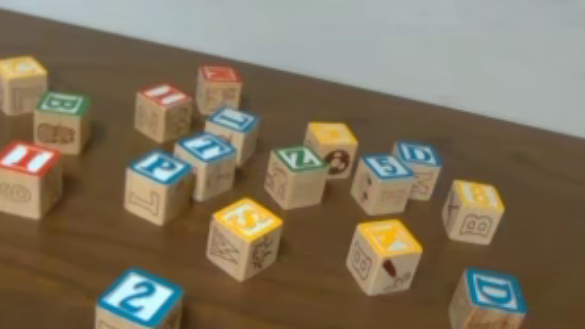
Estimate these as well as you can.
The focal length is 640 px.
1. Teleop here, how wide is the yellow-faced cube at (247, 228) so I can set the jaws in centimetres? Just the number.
4.5
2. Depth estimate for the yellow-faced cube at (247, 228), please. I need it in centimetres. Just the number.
34.9
